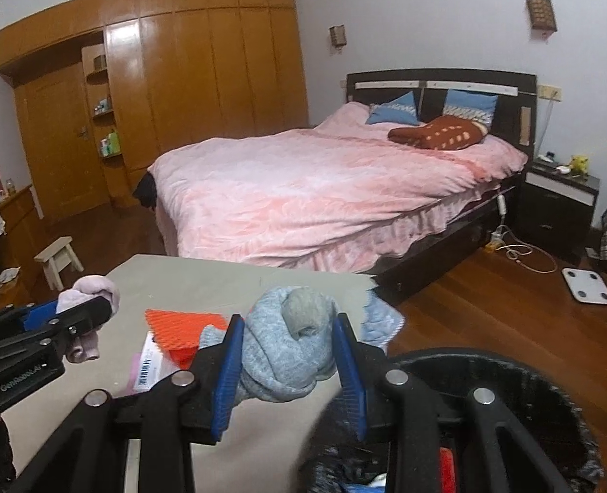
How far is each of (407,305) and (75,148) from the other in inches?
148.33

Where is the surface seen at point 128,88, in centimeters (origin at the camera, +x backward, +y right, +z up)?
(-235.2, -176.7, 162.1)

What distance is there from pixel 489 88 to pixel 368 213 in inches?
62.92

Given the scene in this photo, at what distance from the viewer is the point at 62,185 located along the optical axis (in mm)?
2713

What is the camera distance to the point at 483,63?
154.4 centimetres

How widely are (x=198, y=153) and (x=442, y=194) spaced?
4.577ft

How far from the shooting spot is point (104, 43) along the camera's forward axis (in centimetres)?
198.2

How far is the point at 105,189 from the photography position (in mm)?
3061

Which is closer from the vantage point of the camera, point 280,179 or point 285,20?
point 280,179

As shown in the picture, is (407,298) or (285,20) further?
(285,20)

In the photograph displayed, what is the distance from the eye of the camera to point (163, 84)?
2.543 m

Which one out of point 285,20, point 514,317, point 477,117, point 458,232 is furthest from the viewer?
point 285,20

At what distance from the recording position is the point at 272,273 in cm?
55.5

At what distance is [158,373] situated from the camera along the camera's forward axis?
0.292 m

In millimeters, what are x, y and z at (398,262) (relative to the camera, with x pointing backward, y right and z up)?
(-1017, 335, -55)

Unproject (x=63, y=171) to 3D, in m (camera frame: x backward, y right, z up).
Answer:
(-2.665, -2.893, 0.918)

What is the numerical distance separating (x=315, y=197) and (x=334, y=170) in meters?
0.279

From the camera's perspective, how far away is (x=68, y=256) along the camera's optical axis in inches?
61.56

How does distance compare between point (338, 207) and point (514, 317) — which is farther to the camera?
point (514, 317)

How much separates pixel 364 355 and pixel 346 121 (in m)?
2.536

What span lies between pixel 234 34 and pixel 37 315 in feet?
11.831

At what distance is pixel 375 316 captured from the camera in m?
0.542

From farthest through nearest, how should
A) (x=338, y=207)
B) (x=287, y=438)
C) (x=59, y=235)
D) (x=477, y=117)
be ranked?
1. (x=59, y=235)
2. (x=477, y=117)
3. (x=338, y=207)
4. (x=287, y=438)
